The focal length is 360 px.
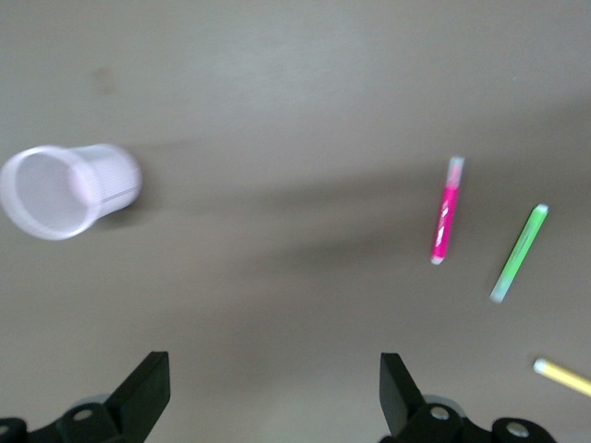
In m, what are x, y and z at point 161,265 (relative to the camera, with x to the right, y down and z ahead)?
(-0.179, 0.052, 0.465)

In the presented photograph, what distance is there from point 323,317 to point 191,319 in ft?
0.588

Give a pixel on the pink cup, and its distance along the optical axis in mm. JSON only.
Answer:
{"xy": [69, 188], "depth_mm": 425}

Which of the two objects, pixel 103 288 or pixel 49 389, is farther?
pixel 49 389

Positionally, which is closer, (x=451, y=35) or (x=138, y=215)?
(x=451, y=35)

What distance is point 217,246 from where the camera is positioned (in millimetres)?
456

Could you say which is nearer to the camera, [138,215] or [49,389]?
[138,215]

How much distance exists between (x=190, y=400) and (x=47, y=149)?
0.385 metres

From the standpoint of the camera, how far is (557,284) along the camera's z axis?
45.8 cm

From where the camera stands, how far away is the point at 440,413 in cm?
10.2

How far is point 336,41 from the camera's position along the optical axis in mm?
388

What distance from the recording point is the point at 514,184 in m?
0.425

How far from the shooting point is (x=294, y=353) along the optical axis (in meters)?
0.497

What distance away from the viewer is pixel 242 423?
532 millimetres

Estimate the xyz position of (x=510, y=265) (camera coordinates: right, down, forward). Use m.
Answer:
(0.264, 0.050, 0.443)

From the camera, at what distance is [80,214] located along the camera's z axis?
414 mm

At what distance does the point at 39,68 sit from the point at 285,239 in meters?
0.344

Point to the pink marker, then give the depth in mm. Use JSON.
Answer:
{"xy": [446, 221], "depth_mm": 435}

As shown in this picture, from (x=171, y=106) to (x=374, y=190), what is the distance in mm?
258
